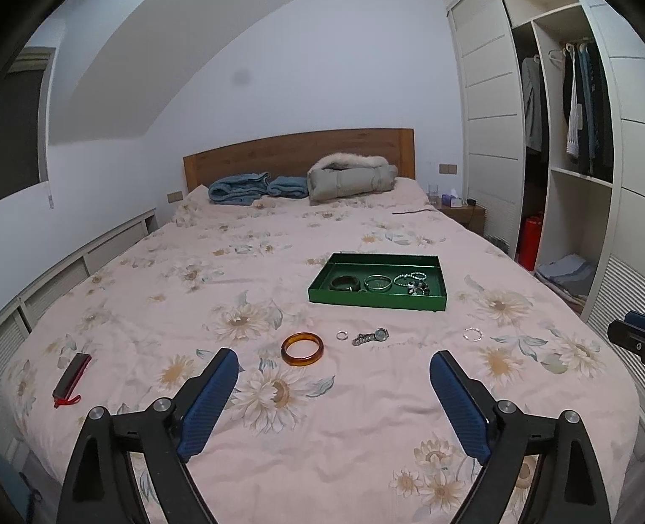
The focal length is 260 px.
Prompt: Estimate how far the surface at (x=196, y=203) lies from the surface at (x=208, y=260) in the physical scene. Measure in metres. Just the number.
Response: 0.967

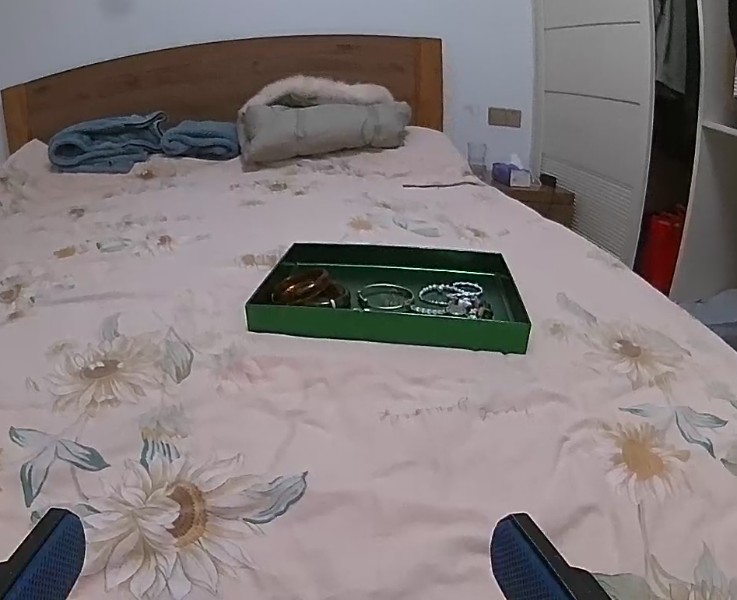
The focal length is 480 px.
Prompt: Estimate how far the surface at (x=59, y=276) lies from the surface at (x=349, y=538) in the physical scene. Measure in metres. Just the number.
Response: 0.656

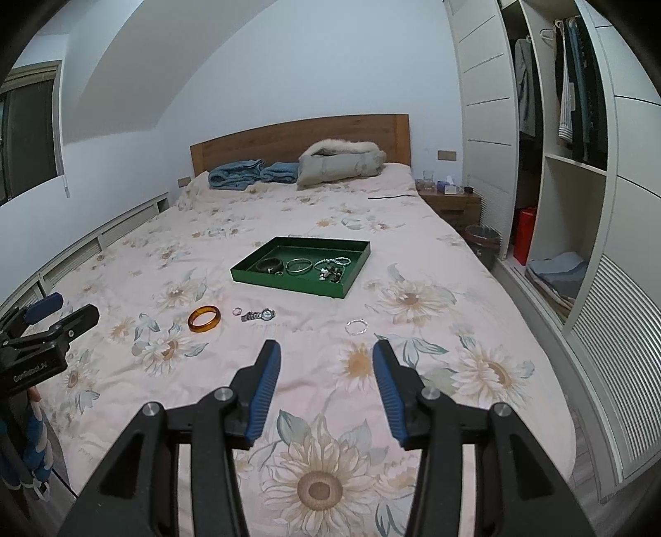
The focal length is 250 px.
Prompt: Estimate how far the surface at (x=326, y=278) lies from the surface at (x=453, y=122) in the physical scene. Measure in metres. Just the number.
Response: 1.868

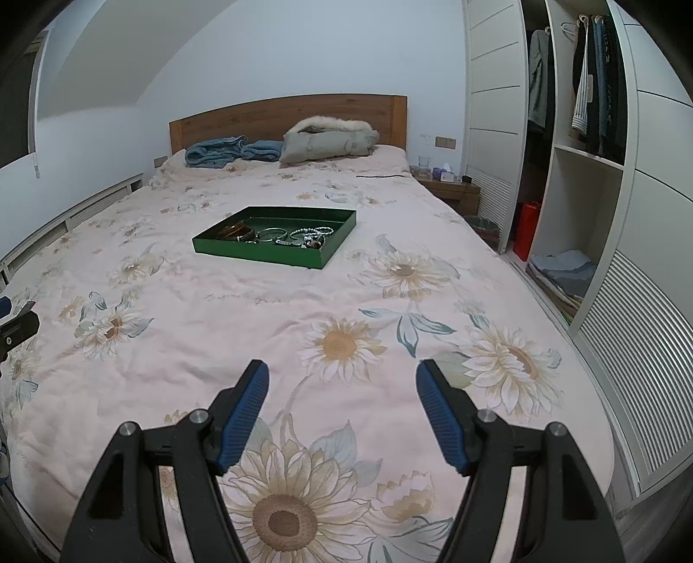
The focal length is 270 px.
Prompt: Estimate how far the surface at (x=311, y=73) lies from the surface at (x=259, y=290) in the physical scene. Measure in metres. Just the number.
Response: 1.840

